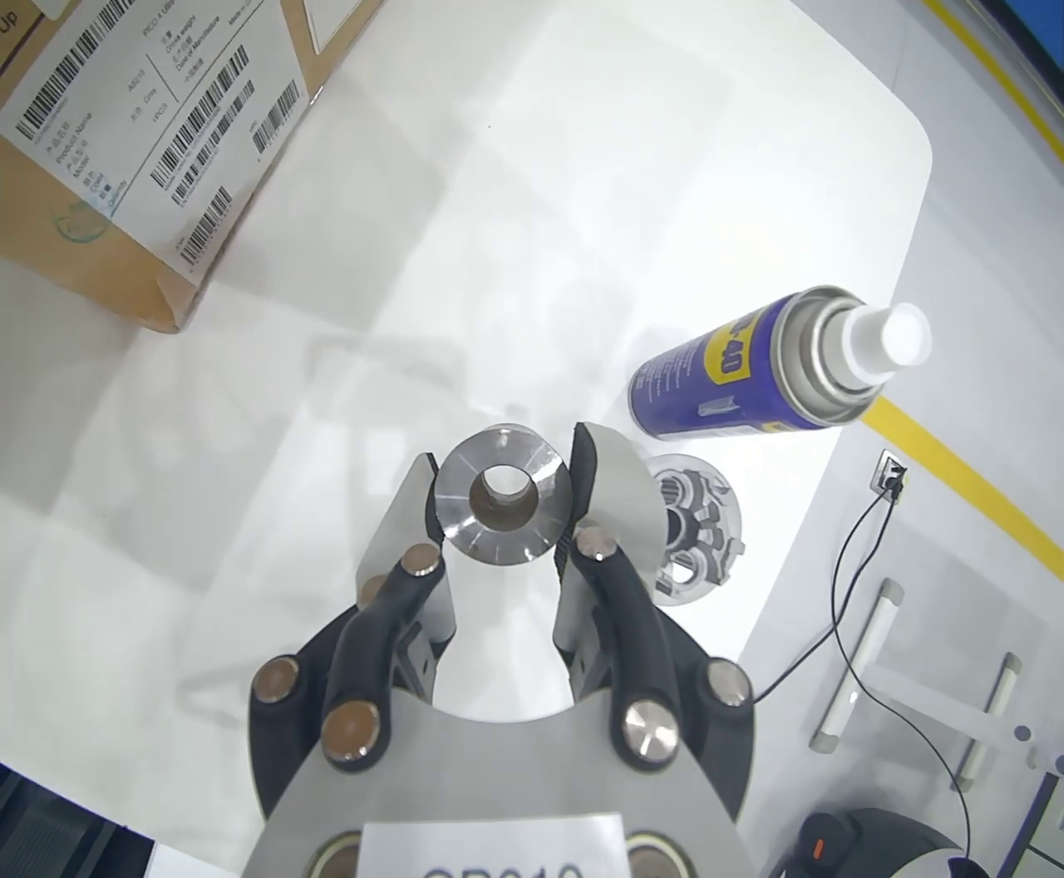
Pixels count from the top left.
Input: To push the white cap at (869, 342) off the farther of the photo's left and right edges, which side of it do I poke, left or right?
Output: Right
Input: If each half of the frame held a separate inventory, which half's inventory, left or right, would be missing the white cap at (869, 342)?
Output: Left
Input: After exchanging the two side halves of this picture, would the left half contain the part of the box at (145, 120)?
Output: No
